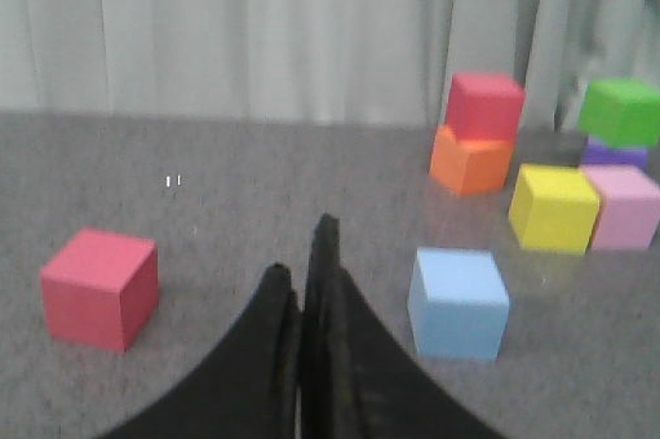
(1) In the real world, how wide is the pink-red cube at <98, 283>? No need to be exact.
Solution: 9 centimetres, roughly.
